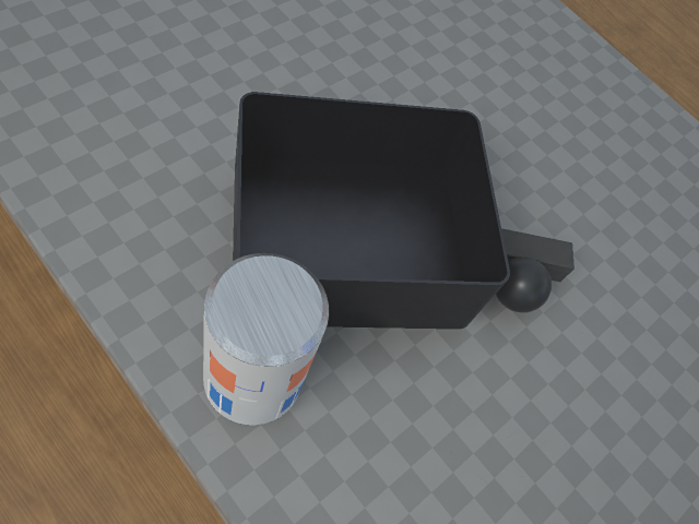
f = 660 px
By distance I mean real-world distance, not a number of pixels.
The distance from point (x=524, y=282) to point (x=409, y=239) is 98mm.
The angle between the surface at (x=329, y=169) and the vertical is 90 degrees.
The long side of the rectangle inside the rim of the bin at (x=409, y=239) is 178mm.
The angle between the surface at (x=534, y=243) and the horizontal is 0 degrees.
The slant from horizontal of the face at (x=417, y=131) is 90 degrees.
